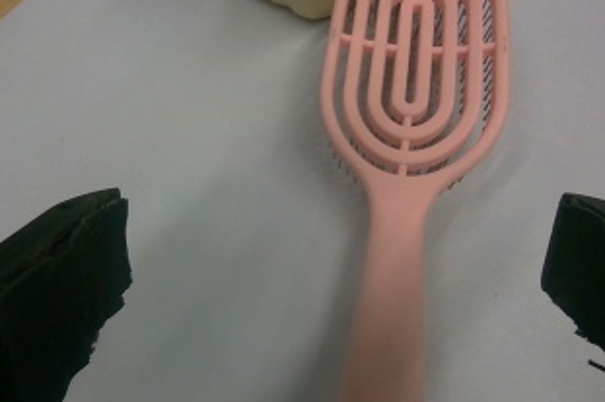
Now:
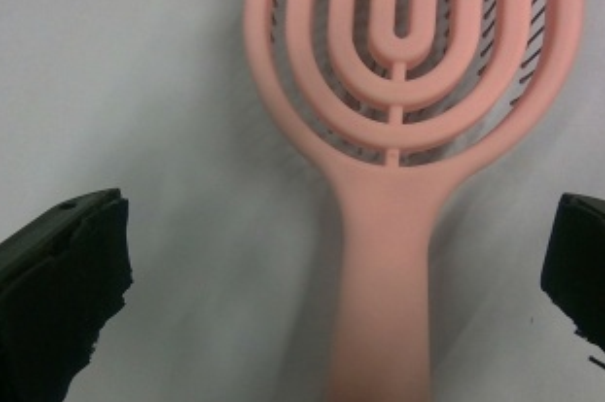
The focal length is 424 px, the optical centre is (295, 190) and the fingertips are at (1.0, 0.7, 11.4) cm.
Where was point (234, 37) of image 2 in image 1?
[302, 107]
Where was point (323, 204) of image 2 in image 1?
[356, 209]
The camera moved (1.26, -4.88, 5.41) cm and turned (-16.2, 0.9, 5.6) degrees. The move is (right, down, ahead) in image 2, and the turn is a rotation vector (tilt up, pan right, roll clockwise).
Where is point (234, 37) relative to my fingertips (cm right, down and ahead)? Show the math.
Same point in image 1: (302, 107)
Lens distortion: small
With the camera's turn undone = (302, 107) rotated by (16.2, -0.9, -5.6) degrees = (280, -28)
Shift in y = -28 − 37 = -65 px
Pixels from centre = -28 − 190 = -218 px
Depth = (focal length × move down − pixels from centre × move ahead) ÷ shift = (424 × (-4.88) − (-218) × 5.41) ÷ (-65) = (-2069.12 − (-1179.38)) ÷ (-65) = -889.74 ÷ (-65) = 13.7 cm
Right of the camera = (x − centre x) × depth ÷ focal length = (234 − 295) × 13.7 ÷ 424 = -2.0 cm
Down from the camera = (y − centre y) × depth ÷ focal length = (37 − 190) × 13.7 ÷ 424 = -4.9 cm
Offset = (right, down, depth) − fingertips = (-2.0, -4.9, 13.7) − (1.0, 0.7, 11.4) = (-3.0, -5.6, 2.3) cm
Between the fingers? no
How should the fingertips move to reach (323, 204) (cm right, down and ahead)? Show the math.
Same point in image 1: (356, 209)
Lens distortion: small
With the camera's turn undone = (356, 209) rotated by (16.2, -0.9, -5.6) degrees = (347, 81)
Shift in y = 81 − 204 = -123 px
Pixels from centre = 81 − 190 = -109 px
Depth = (focal length × move down − pixels from centre × move ahead) ÷ shift = (424 × (-4.88) − (-109) × 5.41) ÷ (-123) = (-2069.12 − (-589.69)) ÷ (-123) = -1479.43 ÷ (-123) = 12.0 cm
Right of the camera = (x − centre x) × depth ÷ focal length = (323 − 295) × 12.0 ÷ 424 = 0.8 cm
Down from the camera = (y − centre y) × depth ÷ focal length = (204 − 190) × 12.0 ÷ 424 = 0.4 cm
Offset = (right, down, depth) − fingertips = (0.8, 0.4, 12.0) − (1.0, 0.7, 11.4) = (-0.2, -0.3, 0.6) cm
Between the fingers? maybe
